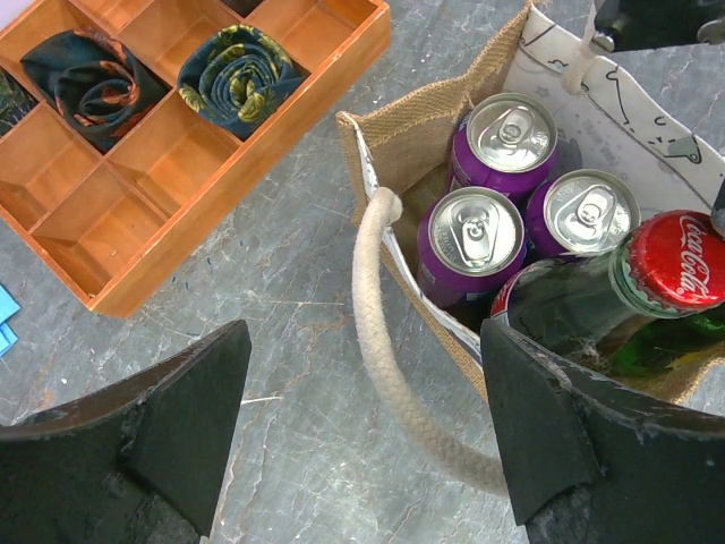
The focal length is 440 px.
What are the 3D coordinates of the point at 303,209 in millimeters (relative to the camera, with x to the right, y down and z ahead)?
(-58, -54, 387)

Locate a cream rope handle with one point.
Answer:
(375,295)

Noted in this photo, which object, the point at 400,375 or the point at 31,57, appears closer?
the point at 400,375

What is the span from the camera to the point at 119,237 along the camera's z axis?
0.389 meters

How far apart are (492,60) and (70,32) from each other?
33.7cm

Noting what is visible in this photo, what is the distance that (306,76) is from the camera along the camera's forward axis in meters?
0.365

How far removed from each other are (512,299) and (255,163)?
0.250 metres

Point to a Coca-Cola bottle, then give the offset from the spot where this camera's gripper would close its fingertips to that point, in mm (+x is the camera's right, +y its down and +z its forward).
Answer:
(679,264), offset (85, -21, -33)

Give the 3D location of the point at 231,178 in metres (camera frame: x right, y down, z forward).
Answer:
(-0.112, -0.076, 0.360)

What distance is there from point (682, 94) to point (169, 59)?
47.6cm

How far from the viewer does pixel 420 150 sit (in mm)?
289

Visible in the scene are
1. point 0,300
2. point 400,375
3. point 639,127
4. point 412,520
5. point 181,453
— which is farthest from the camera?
point 0,300

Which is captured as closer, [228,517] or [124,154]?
[228,517]

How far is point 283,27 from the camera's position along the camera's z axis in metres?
0.418

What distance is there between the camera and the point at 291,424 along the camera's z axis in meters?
0.346

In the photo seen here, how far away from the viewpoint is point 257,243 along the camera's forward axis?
1.256ft

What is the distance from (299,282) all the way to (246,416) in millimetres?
115

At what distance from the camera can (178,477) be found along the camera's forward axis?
9.3 cm

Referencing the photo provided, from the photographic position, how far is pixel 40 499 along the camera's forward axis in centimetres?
5.6
